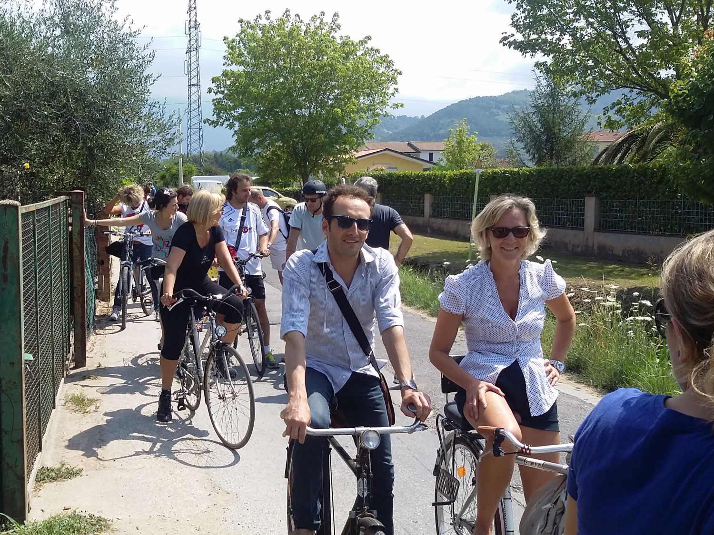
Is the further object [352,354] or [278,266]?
[278,266]

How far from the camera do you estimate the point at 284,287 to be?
356 cm

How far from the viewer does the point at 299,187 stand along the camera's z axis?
5001 centimetres

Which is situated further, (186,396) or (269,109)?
(269,109)

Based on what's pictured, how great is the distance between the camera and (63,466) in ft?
17.0

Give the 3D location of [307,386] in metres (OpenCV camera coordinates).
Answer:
(-0.22, 0.54, 3.55)

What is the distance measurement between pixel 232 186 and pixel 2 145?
15.6 feet

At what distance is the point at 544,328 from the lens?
973 centimetres

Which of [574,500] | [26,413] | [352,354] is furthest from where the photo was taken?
[26,413]

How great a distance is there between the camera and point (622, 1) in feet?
74.1

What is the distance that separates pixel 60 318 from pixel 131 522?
3078 millimetres

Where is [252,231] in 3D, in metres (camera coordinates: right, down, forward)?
(-1.18, -0.41, 8.80)

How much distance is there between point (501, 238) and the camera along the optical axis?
3.78m

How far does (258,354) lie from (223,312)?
1555 mm

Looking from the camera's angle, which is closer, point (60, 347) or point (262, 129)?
point (60, 347)

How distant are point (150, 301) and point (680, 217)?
1268 centimetres

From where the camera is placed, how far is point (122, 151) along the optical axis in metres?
13.3

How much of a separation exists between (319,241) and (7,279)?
4.77m

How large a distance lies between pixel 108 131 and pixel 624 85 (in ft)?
52.2

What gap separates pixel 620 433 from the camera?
1652 millimetres

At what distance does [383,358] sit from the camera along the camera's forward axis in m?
8.92

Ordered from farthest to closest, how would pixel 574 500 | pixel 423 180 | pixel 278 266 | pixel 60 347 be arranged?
pixel 423 180
pixel 278 266
pixel 60 347
pixel 574 500

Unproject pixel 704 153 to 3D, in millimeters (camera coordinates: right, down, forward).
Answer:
(5195, -1710, 11901)
